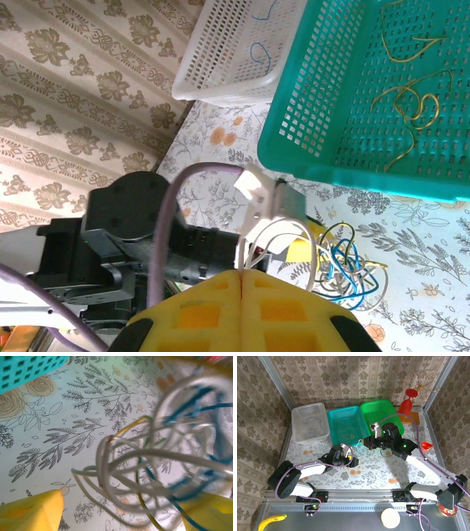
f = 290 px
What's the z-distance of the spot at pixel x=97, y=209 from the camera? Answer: It's roughly 20.0 centimetres from the lens.
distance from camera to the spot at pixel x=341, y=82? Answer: 40.6 centimetres or so.
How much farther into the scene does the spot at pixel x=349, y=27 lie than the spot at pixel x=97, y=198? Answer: It's 20.5 centimetres farther away.
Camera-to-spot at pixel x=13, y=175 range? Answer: 57.8 centimetres, roughly.
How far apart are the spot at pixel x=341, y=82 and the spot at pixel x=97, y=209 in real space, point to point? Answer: Looks like 35.8 centimetres.
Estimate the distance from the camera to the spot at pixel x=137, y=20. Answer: About 61.7 centimetres from the camera.
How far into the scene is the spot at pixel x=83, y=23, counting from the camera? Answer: Its depth is about 56.2 centimetres.
